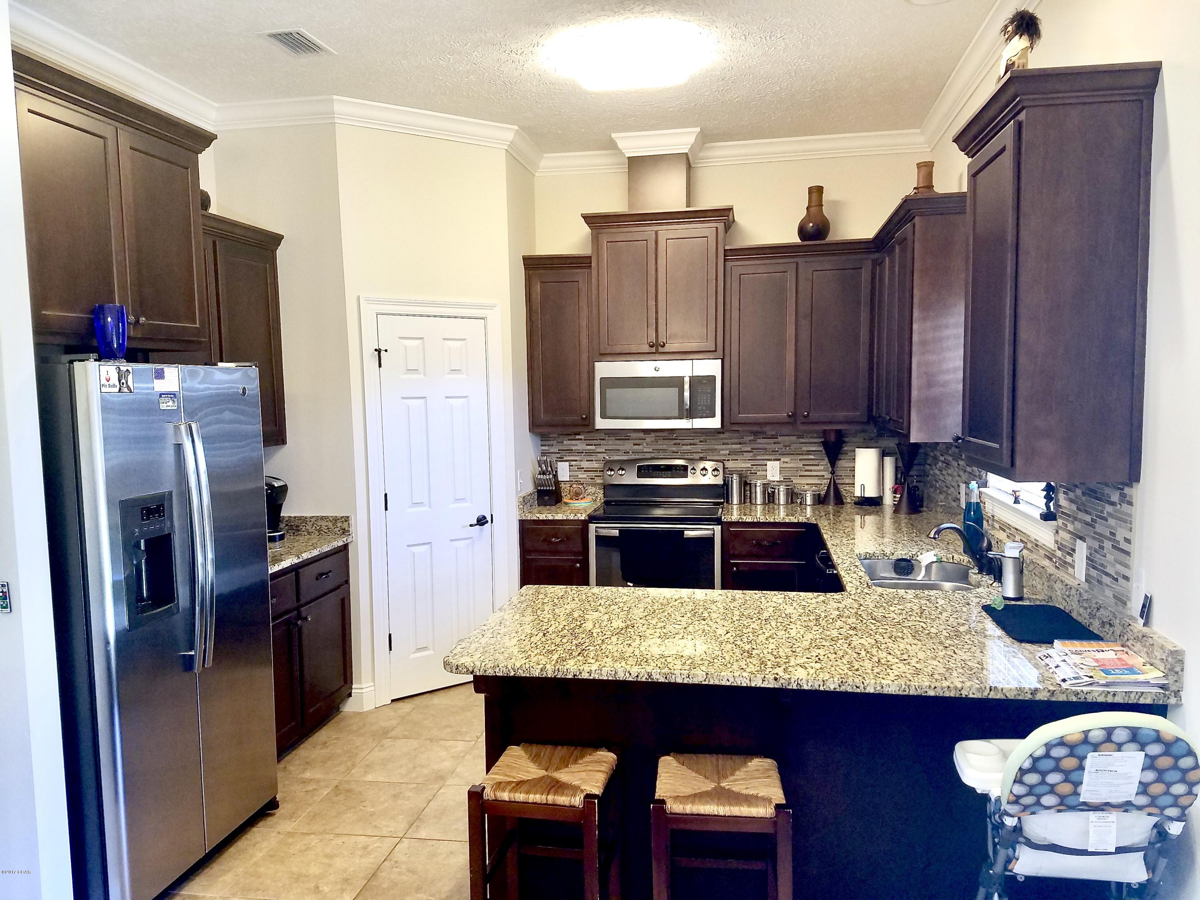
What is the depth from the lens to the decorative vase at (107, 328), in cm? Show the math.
Edge pixels: (110, 303), (110, 360)
Physical size across the line of sight: about 17.7 cm
Size in the image = 360 - 303 = 57 px
Focal length: about 900 px
Distance from the camera = focal length * physical size / size in the image = 900 * 17.7 / 57 = 279.5 cm
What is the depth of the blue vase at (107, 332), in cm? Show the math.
Edge pixels: (110, 303), (109, 360)
Physical size across the line of sight: about 17.8 cm
Size in the image = sqrt((110 - 109)^2 + (360 - 303)^2) = 57 px
Distance from the camera = focal length * physical size / size in the image = 900 * 17.8 / 57 = 281.1 cm
